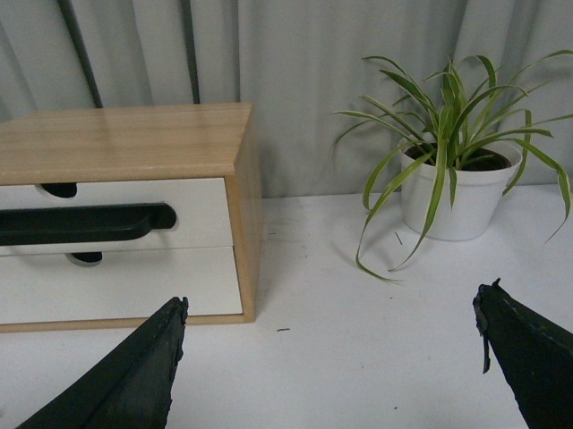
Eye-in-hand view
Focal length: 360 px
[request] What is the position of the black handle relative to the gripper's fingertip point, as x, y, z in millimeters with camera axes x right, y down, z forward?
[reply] (-159, -19, 225)
